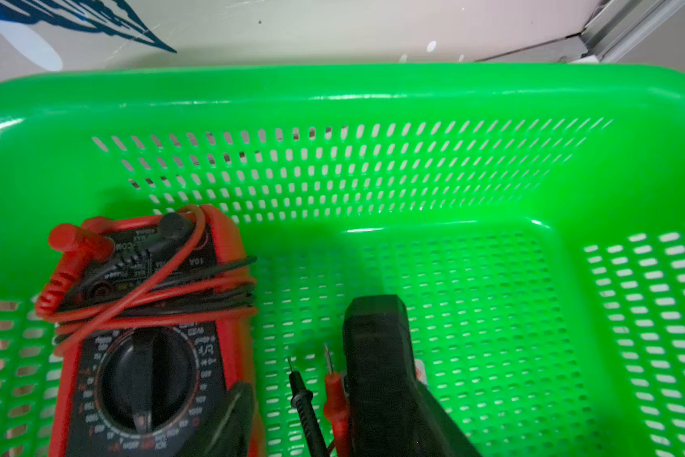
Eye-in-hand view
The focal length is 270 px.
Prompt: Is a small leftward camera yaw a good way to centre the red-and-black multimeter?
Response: Yes

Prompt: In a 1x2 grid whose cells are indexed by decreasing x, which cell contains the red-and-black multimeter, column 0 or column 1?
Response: Column 1

